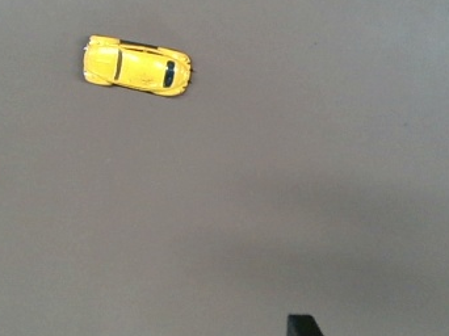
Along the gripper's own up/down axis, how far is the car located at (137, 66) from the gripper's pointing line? 9.2 cm up
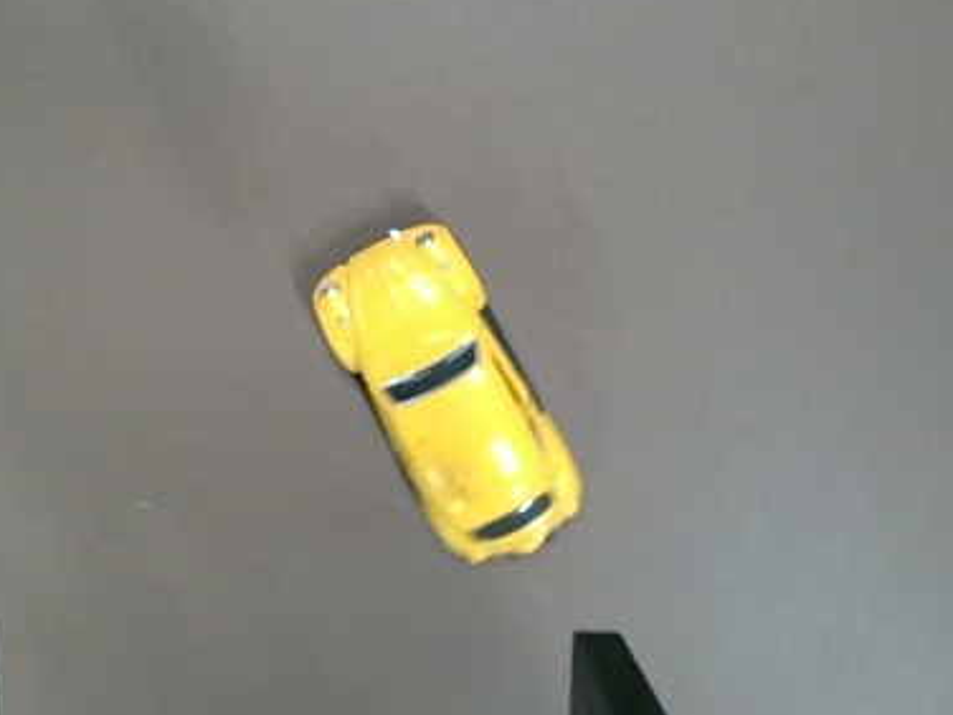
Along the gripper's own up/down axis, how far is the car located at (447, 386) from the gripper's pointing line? 2.1 cm up
